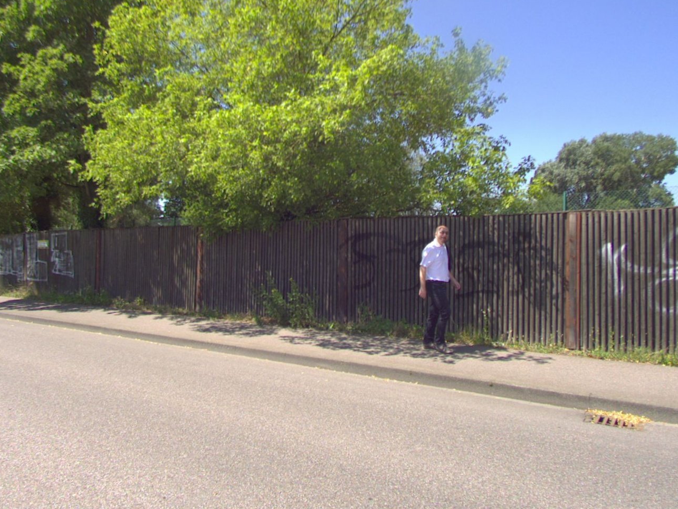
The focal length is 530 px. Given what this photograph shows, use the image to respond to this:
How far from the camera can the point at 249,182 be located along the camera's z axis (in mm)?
9566

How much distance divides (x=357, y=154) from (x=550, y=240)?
12.3 ft

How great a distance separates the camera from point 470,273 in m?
8.96

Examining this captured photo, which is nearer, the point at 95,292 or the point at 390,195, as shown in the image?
the point at 390,195

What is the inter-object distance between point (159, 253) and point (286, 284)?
4145mm

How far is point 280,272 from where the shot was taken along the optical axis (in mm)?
10944

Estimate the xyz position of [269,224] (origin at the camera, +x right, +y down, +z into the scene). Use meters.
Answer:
(-1.43, -0.59, 10.66)

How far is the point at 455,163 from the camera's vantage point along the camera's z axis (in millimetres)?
10234

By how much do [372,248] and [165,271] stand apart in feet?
19.2

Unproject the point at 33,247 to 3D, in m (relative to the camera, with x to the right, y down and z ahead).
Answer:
(-9.72, -0.22, 16.02)

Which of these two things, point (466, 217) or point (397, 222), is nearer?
point (466, 217)

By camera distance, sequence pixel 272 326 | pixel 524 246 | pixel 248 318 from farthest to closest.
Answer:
pixel 248 318 > pixel 272 326 > pixel 524 246

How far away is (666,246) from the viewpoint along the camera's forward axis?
761 cm

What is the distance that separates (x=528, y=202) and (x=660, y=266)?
1876 mm

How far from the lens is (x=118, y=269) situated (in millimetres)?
13782

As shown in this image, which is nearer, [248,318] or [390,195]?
[390,195]

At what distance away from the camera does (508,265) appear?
863cm

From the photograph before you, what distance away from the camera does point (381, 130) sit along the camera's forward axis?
9.62 m

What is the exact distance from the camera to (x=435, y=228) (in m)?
7.86

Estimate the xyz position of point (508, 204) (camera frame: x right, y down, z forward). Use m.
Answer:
(3.01, -0.88, 9.68)

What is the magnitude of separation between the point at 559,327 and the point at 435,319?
1981 millimetres

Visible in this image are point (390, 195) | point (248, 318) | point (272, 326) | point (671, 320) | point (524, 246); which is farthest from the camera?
point (248, 318)

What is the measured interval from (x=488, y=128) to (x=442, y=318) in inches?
164
